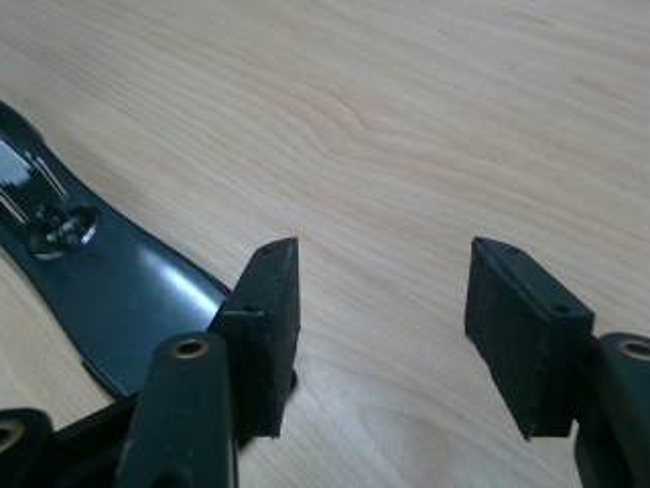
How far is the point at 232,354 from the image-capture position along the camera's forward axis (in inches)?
2.86

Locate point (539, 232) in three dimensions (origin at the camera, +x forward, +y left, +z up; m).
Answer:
(0.181, -0.090, 0.005)

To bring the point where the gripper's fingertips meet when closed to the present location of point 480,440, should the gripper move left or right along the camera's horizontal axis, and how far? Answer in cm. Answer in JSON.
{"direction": "right", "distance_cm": 3.4}

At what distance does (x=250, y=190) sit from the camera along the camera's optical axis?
207mm

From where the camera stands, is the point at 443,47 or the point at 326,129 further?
the point at 443,47

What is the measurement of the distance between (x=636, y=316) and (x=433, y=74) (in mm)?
168

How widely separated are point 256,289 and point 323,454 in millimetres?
80

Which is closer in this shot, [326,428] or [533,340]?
[533,340]

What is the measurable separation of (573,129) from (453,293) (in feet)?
0.402

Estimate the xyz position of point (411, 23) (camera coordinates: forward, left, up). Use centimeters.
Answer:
(29.1, -5.8, 14.7)

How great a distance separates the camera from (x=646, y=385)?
57mm

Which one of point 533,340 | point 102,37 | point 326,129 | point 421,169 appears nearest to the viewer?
point 533,340

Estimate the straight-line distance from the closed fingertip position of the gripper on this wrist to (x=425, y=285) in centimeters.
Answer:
6.3

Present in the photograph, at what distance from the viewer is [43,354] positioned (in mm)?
163

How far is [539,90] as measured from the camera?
0.240 metres

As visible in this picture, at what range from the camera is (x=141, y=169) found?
22.0cm

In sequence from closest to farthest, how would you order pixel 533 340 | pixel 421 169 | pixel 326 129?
1. pixel 533 340
2. pixel 421 169
3. pixel 326 129

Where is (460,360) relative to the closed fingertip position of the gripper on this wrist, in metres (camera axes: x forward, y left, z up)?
(0.038, -0.032, -0.034)

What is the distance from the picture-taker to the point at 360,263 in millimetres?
178

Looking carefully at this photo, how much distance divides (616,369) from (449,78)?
225 millimetres

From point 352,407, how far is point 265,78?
19.8 cm

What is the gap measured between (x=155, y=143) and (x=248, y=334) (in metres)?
0.188

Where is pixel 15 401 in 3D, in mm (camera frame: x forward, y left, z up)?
(153, 104, -53)

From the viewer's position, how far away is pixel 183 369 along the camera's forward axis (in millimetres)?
64

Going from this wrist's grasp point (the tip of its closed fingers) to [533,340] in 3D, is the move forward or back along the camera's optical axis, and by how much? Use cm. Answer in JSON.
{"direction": "back", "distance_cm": 3.9}

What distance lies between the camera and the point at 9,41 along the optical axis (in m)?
0.306

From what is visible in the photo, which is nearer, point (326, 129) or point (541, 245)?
point (541, 245)
